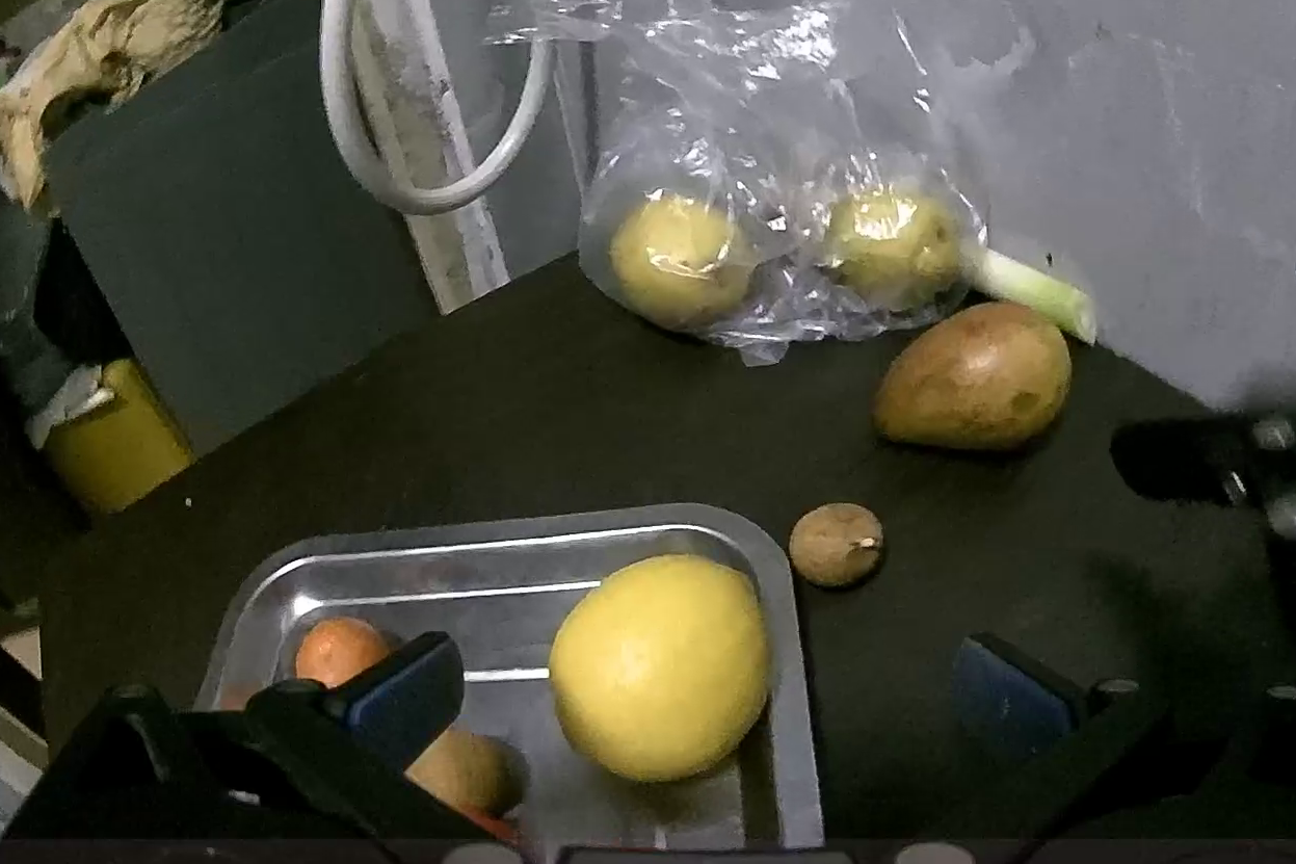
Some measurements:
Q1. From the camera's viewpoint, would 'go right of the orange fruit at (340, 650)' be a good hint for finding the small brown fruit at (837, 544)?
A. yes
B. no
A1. A

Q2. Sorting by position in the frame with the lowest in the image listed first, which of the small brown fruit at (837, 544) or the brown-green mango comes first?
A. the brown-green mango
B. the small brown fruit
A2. B

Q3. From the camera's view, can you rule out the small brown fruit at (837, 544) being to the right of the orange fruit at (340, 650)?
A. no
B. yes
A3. A

